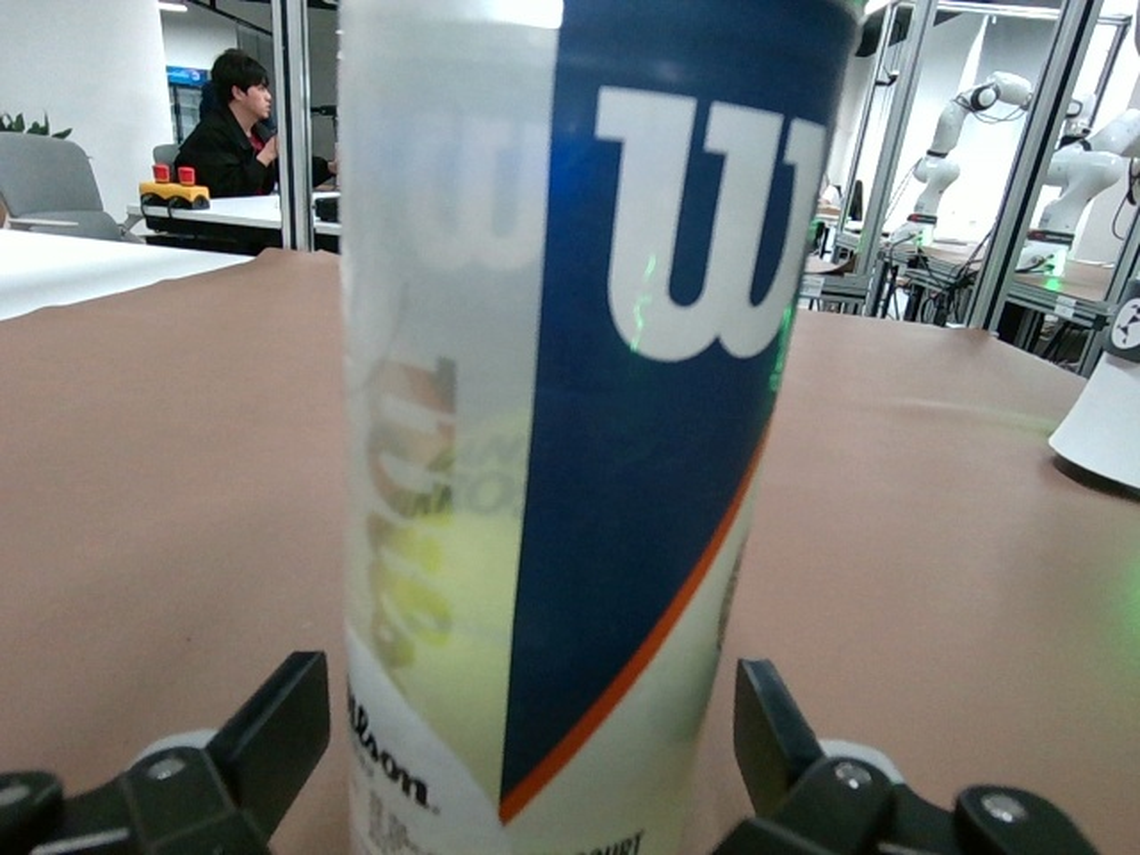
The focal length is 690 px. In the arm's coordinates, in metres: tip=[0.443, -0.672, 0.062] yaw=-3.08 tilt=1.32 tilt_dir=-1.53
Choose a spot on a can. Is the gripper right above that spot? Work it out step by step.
Can: at (579, 177)
Going straight down, the gripper lands: below the picture
Gap right in the picture ≈ 0.001 m
Gap up in the picture ≈ -0.052 m (as if seen from straight overhead; perspective puts the point's pixel above the landing spot)
Picture right, in the arm's axes = (cos(yaw), sin(yaw)) = (cos(-3.08), sin(-3.08)) = (-0.998, -0.062)
Picture up, in the arm's axes = (-sin(yaw), cos(yaw)) = (0.062, -0.998)
Move = gap right × picture right + gap up × picture up = 0.001 × (-0.998, -0.062) + (-0.052) × (0.062, -0.998) = (-0.004, 0.052) m
New position = tip + move = (0.443, -0.672) + (-0.004, 0.052) = (0.439, -0.620) m
Distance to move = √((-0.004)² + 0.052²) = 0.052 m
Lined up (within 0.02 m)? 0.052 ≥ 0.02, so no
